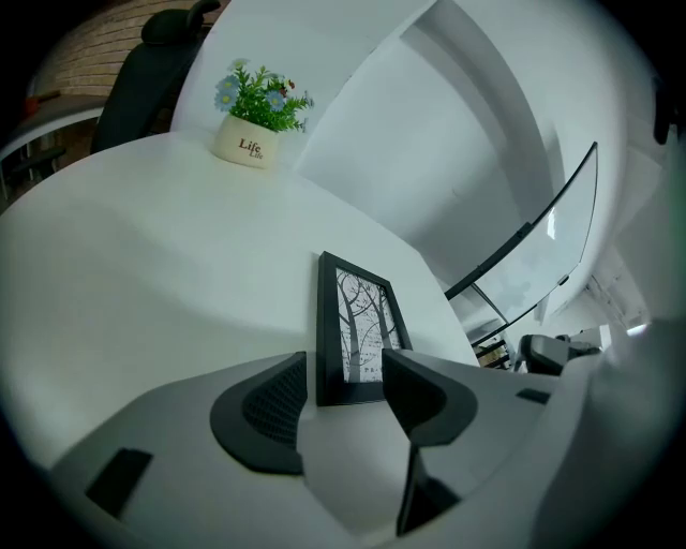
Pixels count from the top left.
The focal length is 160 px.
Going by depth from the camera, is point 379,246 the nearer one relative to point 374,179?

yes

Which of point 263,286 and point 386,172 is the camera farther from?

point 386,172

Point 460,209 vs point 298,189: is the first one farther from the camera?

yes

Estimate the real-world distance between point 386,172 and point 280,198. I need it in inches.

17.8 in

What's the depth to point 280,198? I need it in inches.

8.9 in

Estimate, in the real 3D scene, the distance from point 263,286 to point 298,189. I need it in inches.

9.9 in

